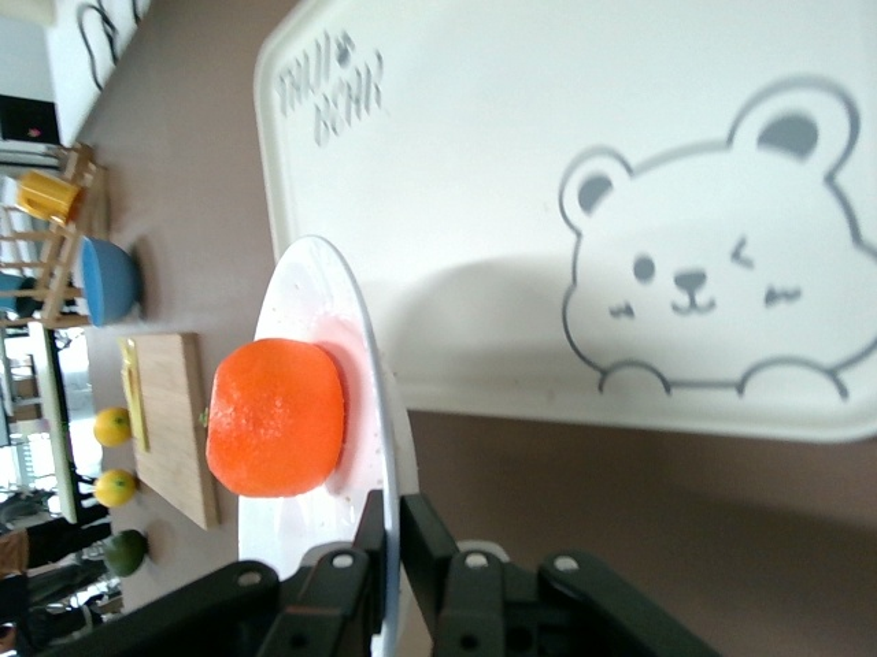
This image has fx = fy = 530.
The side of the image the orange at (276, 423) must move toward to reach the tray at (598, 211) is the right.
To place the tray at (598, 211) at the white plate at (311, 304), the robot would have to move it horizontally to the left in the image.
The vertical direction in the picture that takes the orange at (276, 423) to the tray at (598, 211) is up.
the on-screen vertical direction for getting the white plate at (311, 304) to the orange at (276, 423) is down
